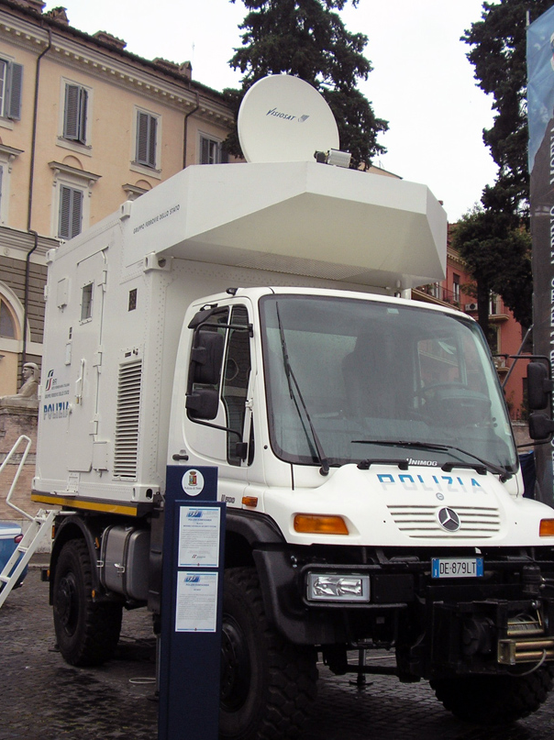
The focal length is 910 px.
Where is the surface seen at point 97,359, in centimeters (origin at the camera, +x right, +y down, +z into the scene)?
(-150, -8, 761)

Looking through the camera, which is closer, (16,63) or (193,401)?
(193,401)

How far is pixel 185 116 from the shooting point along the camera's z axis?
35398mm

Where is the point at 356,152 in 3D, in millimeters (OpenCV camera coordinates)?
(2658, -7282, 30666)

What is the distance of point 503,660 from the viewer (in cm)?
480

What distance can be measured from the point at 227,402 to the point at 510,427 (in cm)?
188

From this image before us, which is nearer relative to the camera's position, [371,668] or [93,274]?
[371,668]

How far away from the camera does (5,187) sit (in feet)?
98.3

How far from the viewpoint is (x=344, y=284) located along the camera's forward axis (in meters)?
7.25

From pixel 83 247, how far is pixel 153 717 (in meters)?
4.26

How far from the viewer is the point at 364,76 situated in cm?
3187

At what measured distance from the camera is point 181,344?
21.0ft

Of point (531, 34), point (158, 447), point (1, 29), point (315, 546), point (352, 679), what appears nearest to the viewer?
point (315, 546)

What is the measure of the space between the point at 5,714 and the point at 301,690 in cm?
244

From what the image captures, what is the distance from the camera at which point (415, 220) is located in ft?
21.8

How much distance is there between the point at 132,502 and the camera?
21.8ft

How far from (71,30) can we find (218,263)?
91.1 feet

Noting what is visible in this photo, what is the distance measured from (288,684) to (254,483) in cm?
114

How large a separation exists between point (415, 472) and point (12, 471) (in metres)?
16.8

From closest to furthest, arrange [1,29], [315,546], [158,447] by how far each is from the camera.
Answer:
[315,546]
[158,447]
[1,29]

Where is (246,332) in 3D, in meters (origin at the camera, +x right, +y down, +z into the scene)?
(-0.19, -0.23, 5.62)

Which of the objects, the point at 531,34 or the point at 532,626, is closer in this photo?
the point at 532,626

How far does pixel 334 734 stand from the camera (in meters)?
5.86
